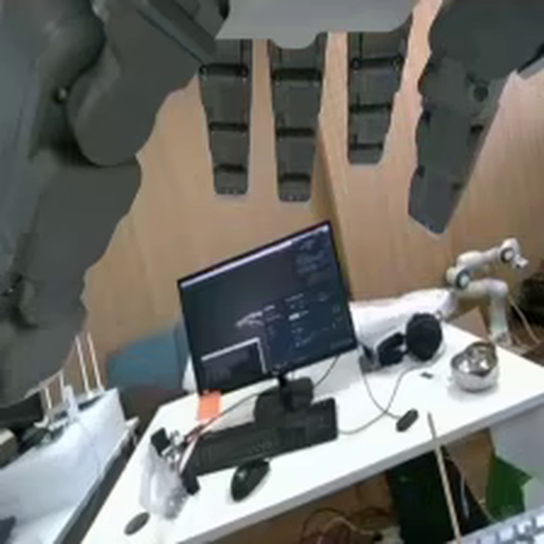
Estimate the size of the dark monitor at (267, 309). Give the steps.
Actual size ~ 52.5 cm
Opposite edges: (188, 331), (342, 289)
Apparent size = sqrt((342 - 188)**2 + (331 - 289)**2) = 160 px
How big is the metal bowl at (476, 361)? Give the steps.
Actual size ~ 11.1 cm
Opposite edges: (476, 343), (476, 389)
Apparent size = 389 - 343 = 46 px
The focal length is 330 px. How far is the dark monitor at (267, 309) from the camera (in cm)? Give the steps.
Depth = focal length * actual size / apparent size = 330 * 52.5 / 160 = 108.3 cm
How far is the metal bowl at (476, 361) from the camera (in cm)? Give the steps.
Depth = focal length * actual size / apparent size = 330 * 11.1 / 46 = 79.6 cm
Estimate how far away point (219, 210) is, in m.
2.80
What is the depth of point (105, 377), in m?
2.80
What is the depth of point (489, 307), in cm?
260.1
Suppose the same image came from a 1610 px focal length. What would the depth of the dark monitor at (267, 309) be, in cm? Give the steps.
Depth = focal length * actual size / apparent size = 1610 * 52.5 / 160 = 528.3 cm
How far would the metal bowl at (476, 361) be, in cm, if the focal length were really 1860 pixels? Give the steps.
Depth = focal length * actual size / apparent size = 1860 * 11.1 / 46 = 448.8 cm
